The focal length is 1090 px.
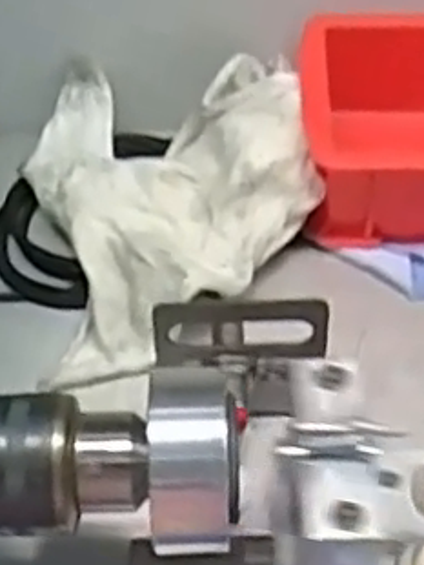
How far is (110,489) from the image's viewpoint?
1.006 ft

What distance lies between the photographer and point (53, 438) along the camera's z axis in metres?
0.300

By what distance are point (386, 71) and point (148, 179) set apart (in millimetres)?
119

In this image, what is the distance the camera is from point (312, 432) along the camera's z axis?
0.315 m

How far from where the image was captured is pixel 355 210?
0.454 meters

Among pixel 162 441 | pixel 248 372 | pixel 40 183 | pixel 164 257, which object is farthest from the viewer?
pixel 40 183

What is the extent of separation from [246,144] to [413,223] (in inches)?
3.13

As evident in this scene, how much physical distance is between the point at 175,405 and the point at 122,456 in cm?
2.1

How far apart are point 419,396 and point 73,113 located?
205 millimetres

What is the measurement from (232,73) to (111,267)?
0.106 m

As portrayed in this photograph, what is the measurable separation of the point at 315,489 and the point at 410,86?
0.245 m

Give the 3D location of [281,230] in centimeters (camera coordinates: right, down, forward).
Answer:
(2.8, -2.1, 44.1)

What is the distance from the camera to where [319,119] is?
1.441ft

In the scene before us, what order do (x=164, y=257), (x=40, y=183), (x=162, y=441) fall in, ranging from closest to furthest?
(x=162, y=441) < (x=164, y=257) < (x=40, y=183)

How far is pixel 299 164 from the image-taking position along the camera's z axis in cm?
43.9

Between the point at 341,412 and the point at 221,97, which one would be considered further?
the point at 221,97

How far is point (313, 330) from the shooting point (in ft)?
1.227

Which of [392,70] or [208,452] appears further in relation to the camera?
[392,70]

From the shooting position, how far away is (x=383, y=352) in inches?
16.77

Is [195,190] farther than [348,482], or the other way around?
[195,190]

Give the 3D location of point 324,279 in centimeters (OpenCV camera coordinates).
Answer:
(4.7, -0.1, 45.1)

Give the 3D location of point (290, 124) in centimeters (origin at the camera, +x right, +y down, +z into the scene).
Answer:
(3.2, -6.5, 44.8)

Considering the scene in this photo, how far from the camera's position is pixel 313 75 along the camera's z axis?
457mm
